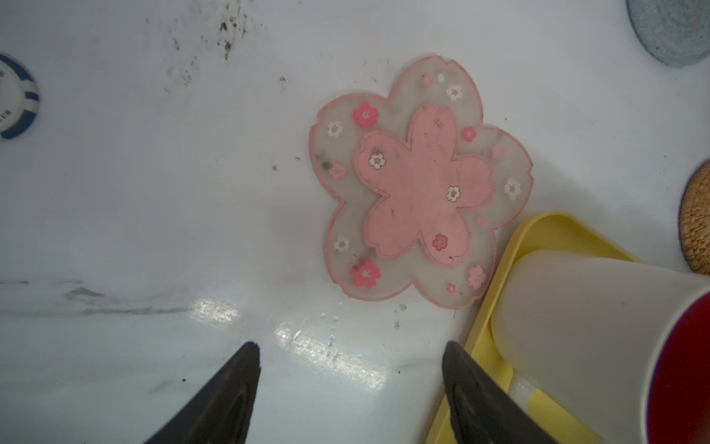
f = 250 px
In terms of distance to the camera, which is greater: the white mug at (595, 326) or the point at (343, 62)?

The point at (343, 62)

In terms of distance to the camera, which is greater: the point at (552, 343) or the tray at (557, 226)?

The tray at (557, 226)

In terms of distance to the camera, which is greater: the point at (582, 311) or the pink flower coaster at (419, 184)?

The pink flower coaster at (419, 184)

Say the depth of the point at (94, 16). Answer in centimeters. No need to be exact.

13 cm

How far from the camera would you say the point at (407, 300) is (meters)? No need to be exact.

0.16 m

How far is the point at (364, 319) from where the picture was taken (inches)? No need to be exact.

6 in

